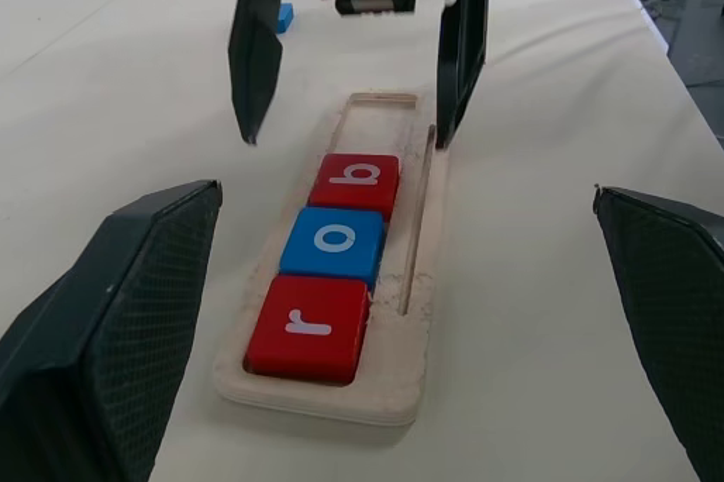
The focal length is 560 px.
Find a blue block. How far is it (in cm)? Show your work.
Pixel: (334, 243)
Edge pixels: (291, 235), (379, 252)
Size in pixels = √((379 − 291)² + (252 − 235)²) = 90 px
True size ≈ 3.0 cm
Depth = focal length × true size ÷ size in pixels = 560 × 3.0 ÷ 90 = 18.7 cm
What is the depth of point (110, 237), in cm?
7.1
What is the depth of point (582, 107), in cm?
26.3
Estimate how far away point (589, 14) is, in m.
0.35
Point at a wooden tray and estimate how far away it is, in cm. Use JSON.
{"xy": [378, 123], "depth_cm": 24.0}
